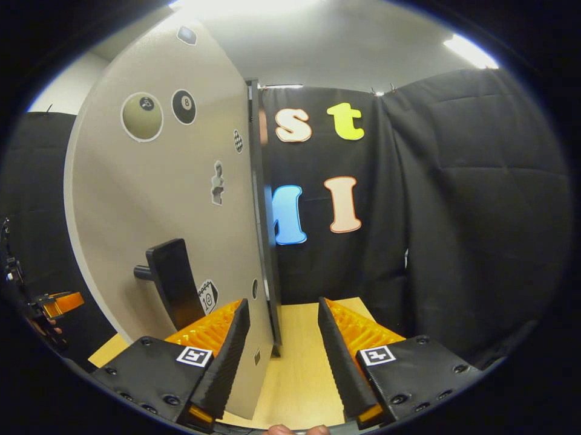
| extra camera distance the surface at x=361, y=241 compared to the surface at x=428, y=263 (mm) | 75 |
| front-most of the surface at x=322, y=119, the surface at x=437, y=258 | surface at x=437, y=258 |
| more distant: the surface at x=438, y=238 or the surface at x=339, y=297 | surface at x=339, y=297 |
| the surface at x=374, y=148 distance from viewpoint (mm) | 313 |
